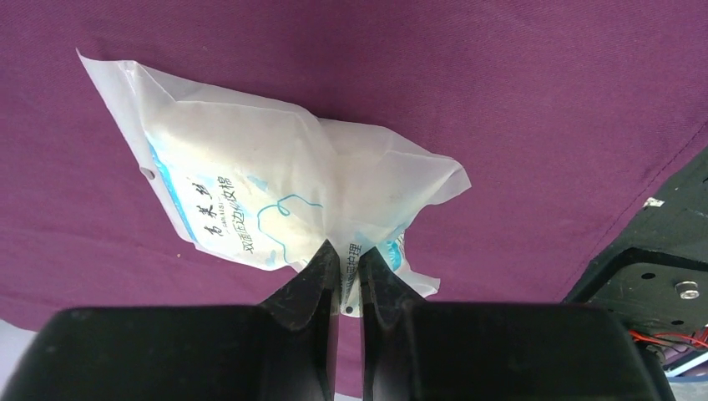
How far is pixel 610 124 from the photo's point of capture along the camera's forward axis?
0.472 ft

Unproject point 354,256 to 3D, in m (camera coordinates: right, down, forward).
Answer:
(0.000, 0.019, 0.131)

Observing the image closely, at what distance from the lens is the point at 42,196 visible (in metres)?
0.251

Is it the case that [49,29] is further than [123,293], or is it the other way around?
[123,293]

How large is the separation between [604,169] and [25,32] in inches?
10.39

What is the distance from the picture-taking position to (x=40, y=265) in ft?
1.098

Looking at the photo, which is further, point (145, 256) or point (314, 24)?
point (145, 256)

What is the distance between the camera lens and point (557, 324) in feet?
0.108

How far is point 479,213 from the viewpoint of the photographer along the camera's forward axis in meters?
0.192

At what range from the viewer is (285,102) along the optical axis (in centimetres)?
15.6

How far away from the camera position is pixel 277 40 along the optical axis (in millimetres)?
142

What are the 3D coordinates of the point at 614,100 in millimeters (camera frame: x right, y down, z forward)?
(100, -39, 137)

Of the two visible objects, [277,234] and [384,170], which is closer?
[384,170]

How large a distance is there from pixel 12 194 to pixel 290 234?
23.7 centimetres

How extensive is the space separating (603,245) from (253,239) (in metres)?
0.184

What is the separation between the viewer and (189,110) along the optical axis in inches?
6.06

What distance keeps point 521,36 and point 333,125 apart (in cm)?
8.0
